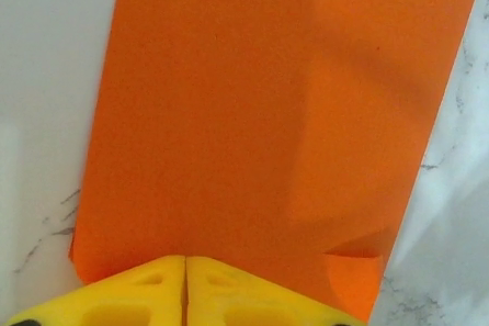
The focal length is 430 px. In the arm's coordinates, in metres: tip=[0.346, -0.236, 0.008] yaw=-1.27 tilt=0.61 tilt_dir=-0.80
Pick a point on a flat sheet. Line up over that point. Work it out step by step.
Flat sheet: at (270, 81)
Spot straight below the gripper: (184, 279)
Gap right in the image ≈ 0.023 m
Gap up in the image ≈ 0.042 m
Image right, in the arm's axes = (cos(yaw), sin(yaw)) = (cos(-1.27), sin(-1.27)) = (0.296, -0.955)
Image up, in the arm's axes = (-sin(yaw), cos(yaw)) = (0.955, 0.296)
Move = gap right · image right + gap up · image up = 0.023 · (0.296, -0.955) + 0.042 · (0.955, 0.296) = (0.047, -0.010) m
New position = tip + move = (0.346, -0.236) + (0.047, -0.010) = (0.393, -0.246) m
Length of the move = √(0.047² + (-0.010)²) = 0.048 m
Already lined up (within 0.02 m)? 0.048 ≥ 0.02, so no
